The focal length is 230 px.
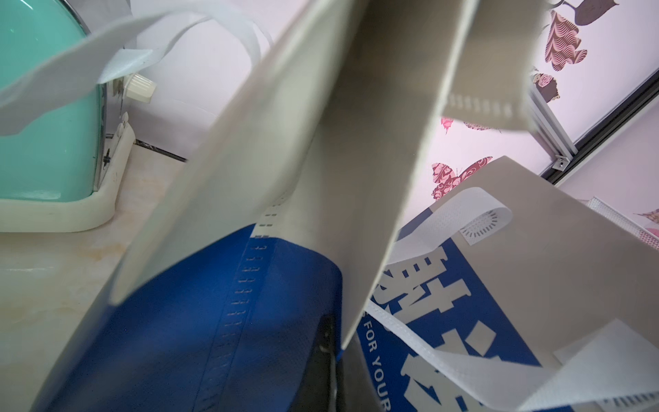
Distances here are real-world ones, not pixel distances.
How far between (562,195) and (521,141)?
0.561 metres

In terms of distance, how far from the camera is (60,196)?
19.2 cm

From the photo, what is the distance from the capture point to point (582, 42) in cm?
45.9

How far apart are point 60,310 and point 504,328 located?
1.006ft

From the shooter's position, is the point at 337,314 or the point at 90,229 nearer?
the point at 337,314

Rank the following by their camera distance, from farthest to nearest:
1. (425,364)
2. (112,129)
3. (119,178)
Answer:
1. (119,178)
2. (112,129)
3. (425,364)

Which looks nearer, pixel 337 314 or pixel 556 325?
pixel 337 314

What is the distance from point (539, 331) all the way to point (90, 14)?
33.4 centimetres

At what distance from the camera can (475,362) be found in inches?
5.08

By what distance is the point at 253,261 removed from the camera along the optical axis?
91 mm

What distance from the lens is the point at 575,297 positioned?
0.121 meters

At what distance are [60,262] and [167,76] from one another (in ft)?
0.854

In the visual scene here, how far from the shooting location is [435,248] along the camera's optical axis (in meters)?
0.182

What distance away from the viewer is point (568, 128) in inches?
23.18

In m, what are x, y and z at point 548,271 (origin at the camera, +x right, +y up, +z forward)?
(0.126, -0.040, 0.134)

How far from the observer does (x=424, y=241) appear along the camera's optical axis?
0.612 ft

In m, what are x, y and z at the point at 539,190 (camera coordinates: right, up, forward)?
(0.143, 0.005, 0.159)

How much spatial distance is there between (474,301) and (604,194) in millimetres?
751

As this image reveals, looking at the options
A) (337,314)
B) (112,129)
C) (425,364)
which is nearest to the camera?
(337,314)

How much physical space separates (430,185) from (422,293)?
478mm

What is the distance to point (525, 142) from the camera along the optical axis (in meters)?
0.589

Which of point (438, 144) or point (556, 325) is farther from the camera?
point (438, 144)

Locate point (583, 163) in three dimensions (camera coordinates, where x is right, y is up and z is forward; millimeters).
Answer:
(690, 87, 630)
